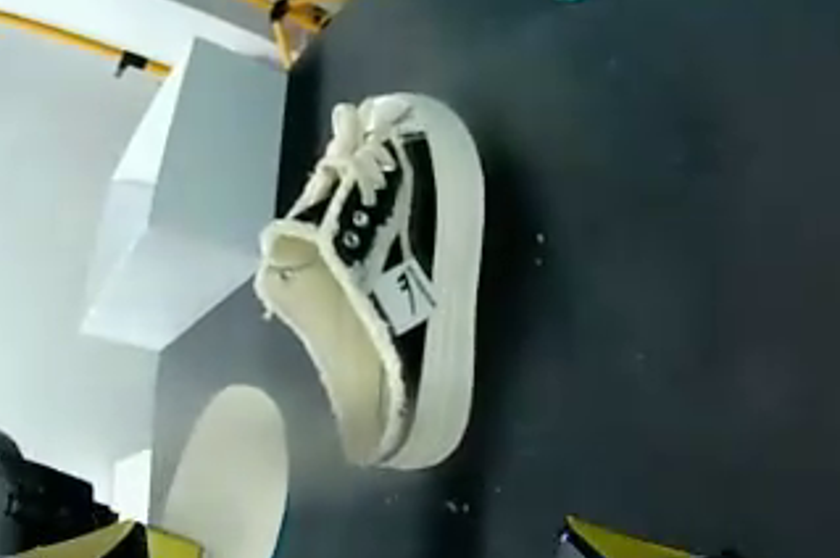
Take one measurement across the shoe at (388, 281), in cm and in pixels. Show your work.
Real size ≈ 13.4 cm
Edge pixels: (259, 273), (475, 287)
Size in the image = √((475 − 259)² + (287 − 273)²) = 216 px
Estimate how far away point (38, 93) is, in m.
1.639
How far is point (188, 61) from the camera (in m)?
0.590
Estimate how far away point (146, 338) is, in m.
0.801
